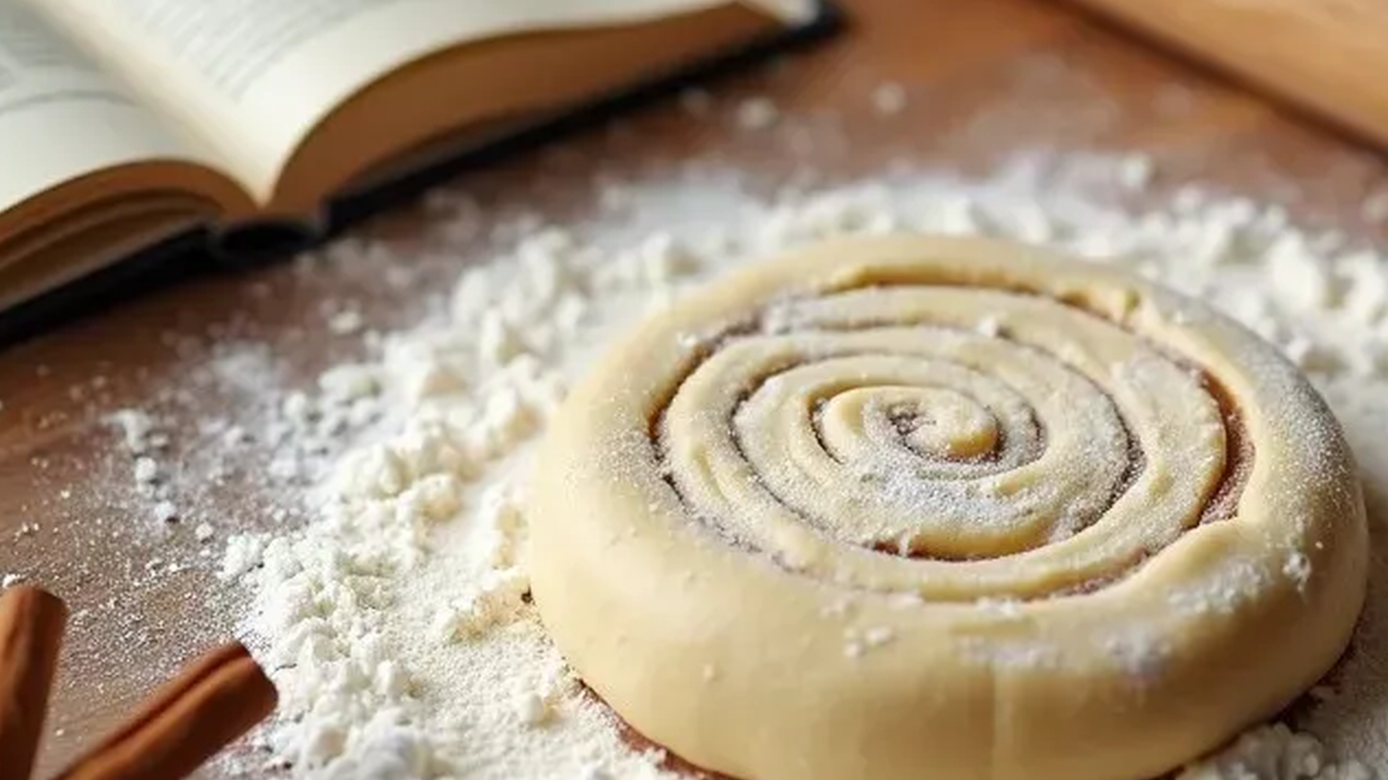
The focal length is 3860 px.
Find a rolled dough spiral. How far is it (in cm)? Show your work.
Position in the image: (943, 524)
Edge pixels: (531, 511), (1367, 531)
Apparent size = √((1367 - 531)² + (531 - 511)²) = 836 px
Real size ≈ 14.9 cm
Depth = focal length · real size / apparent size = 3860 · 14.9 / 836 = 68.8 cm
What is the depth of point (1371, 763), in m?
0.68
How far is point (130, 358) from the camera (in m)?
0.78
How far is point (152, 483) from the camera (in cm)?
74.2
